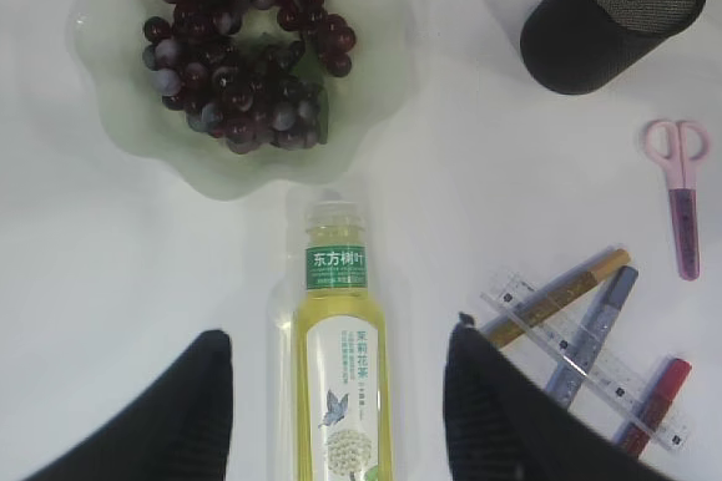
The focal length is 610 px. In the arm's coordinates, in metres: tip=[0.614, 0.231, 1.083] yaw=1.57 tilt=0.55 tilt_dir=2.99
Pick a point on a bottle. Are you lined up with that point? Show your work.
Bottle: pixel (343, 475)
Where the gripper would land: (295, 335)
Error right in the image ≈ 0.029 m
Error up in the image ≈ -0.079 m
Image right, in the arm's axes = (cos(yaw), sin(yaw)) = (cos(1.57), sin(1.57)) = (0.001, 1.000)
Image up, in the arm's axes = (-sin(yaw), cos(yaw)) = (-1.000, 0.001)
Move = error right × image right + error up × image up = 0.029 × (0.001, 1.000) + (-0.079) × (-1.000, 0.001) = (0.079, 0.029) m
New position = tip + move = (0.614, 0.231) + (0.079, 0.029) = (0.693, 0.260) m
Distance to move = √(0.079² + 0.029²) = 0.084 m
Lined up (within 0.02 m)? 0.084 ≥ 0.02, so no
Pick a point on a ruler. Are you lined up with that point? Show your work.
Ruler: pixel (561, 334)
Where the gripper would land: (295, 335)
Error right in the image ≈ 0.190 m
Error up in the image ≈ 0.001 m
Image right, in the arm's axes = (cos(yaw), sin(yaw)) = (cos(1.57), sin(1.57)) = (0.001, 1.000)
Image up, in the arm's axes = (-sin(yaw), cos(yaw)) = (-1.000, 0.001)
Move = error right × image right + error up × image up = 0.190 × (0.001, 1.000) + 0.001 × (-1.000, 0.001) = (-0.001, 0.190) m
New position = tip + move = (0.614, 0.231) + (-0.001, 0.190) = (0.613, 0.421) m
Distance to move = √((-0.001)² + 0.190²) = 0.190 m
Lined up (within 0.02 m)? 0.190 ≥ 0.02, so no
